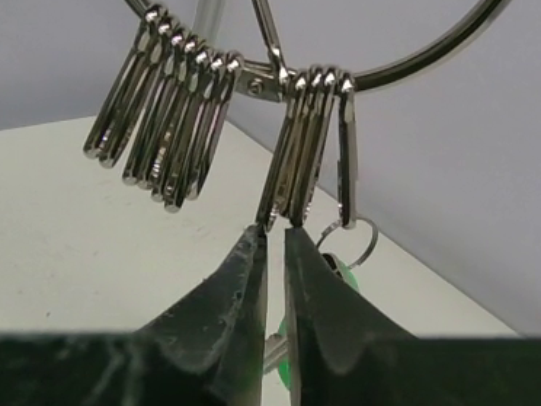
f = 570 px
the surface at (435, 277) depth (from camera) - 0.72 m
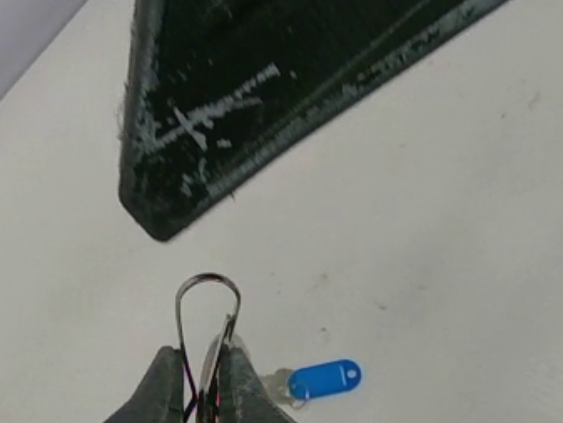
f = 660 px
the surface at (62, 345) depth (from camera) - 0.51 m
